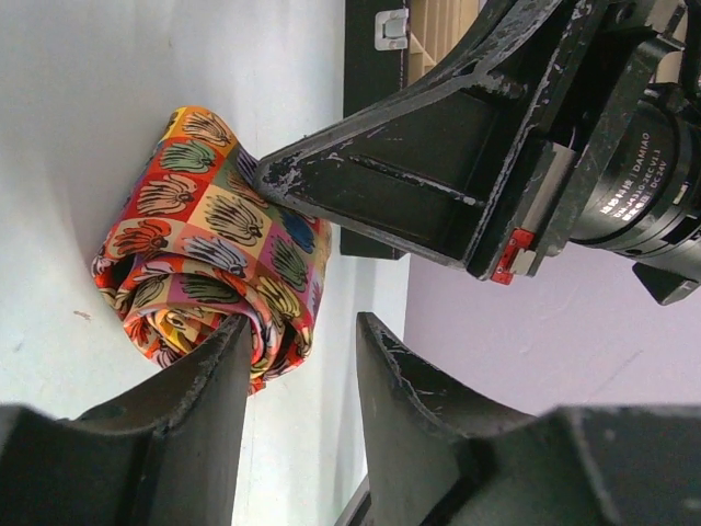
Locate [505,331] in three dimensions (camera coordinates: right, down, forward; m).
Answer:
(0.226, 0.101, 0.715)

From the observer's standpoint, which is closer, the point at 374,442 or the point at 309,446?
the point at 374,442

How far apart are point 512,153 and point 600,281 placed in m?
0.586

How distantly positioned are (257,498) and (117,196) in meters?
0.210

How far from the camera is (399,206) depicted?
0.173m

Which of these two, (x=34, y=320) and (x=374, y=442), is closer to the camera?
(x=374, y=442)

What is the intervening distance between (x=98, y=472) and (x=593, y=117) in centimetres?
16.9

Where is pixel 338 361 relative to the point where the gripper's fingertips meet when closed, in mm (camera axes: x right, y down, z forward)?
(4, 69, 269)

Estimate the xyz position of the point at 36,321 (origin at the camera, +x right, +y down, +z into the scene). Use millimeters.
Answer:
(-94, 18, 132)

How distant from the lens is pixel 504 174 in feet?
0.540

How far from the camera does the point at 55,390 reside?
0.459 ft

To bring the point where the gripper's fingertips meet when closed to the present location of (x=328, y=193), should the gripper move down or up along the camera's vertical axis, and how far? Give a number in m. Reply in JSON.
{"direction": "up", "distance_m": 0.043}

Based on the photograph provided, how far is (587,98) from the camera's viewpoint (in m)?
0.165

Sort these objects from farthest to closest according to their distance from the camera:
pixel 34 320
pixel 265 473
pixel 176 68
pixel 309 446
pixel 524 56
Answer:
pixel 309 446 → pixel 265 473 → pixel 176 68 → pixel 524 56 → pixel 34 320

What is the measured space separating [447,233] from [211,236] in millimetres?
87

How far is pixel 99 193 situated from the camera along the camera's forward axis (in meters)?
0.151

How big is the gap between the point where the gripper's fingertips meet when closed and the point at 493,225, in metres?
0.074

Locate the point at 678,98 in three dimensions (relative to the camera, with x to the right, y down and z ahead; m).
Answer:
(0.118, -0.060, 0.180)

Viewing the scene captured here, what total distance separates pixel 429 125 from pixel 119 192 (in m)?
0.111

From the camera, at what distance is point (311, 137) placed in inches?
6.50

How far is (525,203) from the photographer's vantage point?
0.161m

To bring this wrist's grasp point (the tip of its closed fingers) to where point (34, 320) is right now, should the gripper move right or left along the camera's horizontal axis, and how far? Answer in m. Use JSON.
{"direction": "left", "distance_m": 0.078}

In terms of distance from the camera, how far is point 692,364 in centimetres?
63.9

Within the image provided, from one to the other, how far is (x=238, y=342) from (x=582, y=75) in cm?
14.5

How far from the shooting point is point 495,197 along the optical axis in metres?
0.167

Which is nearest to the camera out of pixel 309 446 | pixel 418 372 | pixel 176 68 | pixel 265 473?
pixel 418 372

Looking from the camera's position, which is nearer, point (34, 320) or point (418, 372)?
point (418, 372)
